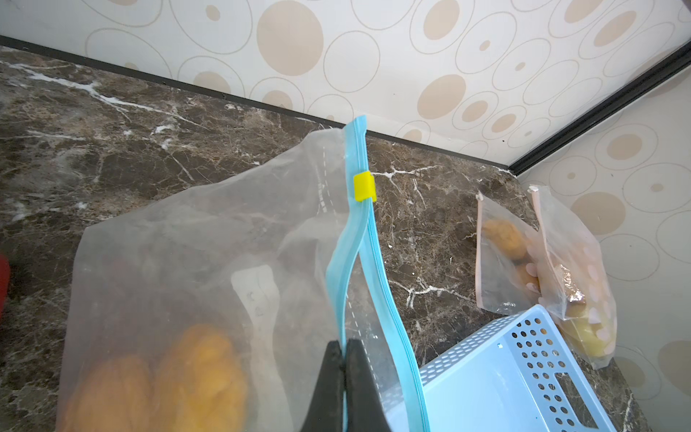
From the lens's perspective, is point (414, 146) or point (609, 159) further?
point (609, 159)

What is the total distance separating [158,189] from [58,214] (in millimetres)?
87

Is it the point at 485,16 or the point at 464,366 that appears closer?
the point at 464,366

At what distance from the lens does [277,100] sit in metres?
0.471

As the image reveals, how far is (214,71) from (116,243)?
0.297 meters

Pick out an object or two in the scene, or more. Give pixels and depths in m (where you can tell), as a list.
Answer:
- blue zip track [338,285]
- clear zipper bag [209,245]
- yellow slider [364,186]: 0.121 m

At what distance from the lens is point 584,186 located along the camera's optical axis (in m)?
0.665

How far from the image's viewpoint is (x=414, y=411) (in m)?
0.114

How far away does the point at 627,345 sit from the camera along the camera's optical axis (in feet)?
1.906

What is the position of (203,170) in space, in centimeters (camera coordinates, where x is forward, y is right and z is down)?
(33.4, -19.6, -5.8)

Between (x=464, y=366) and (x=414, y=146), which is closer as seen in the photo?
(x=464, y=366)

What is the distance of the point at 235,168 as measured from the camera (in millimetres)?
356

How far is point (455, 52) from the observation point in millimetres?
458

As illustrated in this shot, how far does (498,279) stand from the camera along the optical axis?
445mm

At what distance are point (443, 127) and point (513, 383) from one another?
0.511 meters

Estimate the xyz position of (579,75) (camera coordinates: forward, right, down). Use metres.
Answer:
(0.547, 0.522, -0.293)

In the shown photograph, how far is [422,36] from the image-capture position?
42.2 centimetres

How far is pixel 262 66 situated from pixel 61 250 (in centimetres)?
35.4
